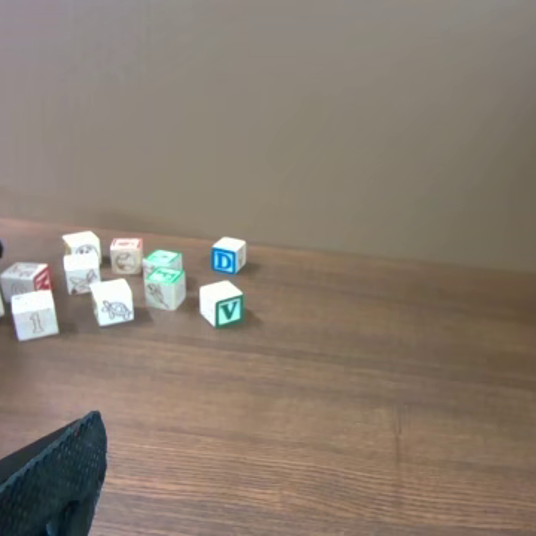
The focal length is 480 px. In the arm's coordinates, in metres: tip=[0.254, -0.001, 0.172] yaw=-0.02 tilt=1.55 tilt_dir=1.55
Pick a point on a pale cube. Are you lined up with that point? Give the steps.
Pale cube: pixel (32, 305)
Where the gripper would land if it went straight down: below the image
Error right in the image ≈ -0.239 m
Error up in the image ≈ 0.269 m
Image right, in the arm's axes = (cos(yaw), sin(yaw)) = (cos(-0.02), sin(-0.02)) = (1.000, -0.020)
Image up, in the arm's axes = (-sin(yaw), cos(yaw)) = (0.020, 1.000)
Move = error right · image right + error up · image up = -0.239 · (1.000, -0.020) + 0.269 · (0.020, 1.000) = (-0.234, 0.274) m
New position = tip + move = (0.254, -0.001) + (-0.234, 0.274) = (0.020, 0.273) m
Distance to move = √((-0.234)² + 0.274²) = 0.360 m
Lined up (within 0.02 m)? 0.360 ≥ 0.02, so no
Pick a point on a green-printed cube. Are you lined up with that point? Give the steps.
Green-printed cube: pixel (167, 280)
Where the gripper would land if it went straight down: below the image
Error right in the image ≈ -0.148 m
Error up in the image ≈ 0.330 m
Image right, in the arm's axes = (cos(yaw), sin(yaw)) = (cos(-0.02), sin(-0.02)) = (1.000, -0.020)
Image up, in the arm's axes = (-sin(yaw), cos(yaw)) = (0.020, 1.000)
Move = error right · image right + error up · image up = -0.148 · (1.000, -0.020) + 0.330 · (0.020, 1.000) = (-0.141, 0.333) m
New position = tip + move = (0.254, -0.001) + (-0.141, 0.333) = (0.113, 0.332) m
Distance to move = √((-0.141)² + 0.333²) = 0.362 m
Lined up (within 0.02 m)? 0.362 ≥ 0.02, so no
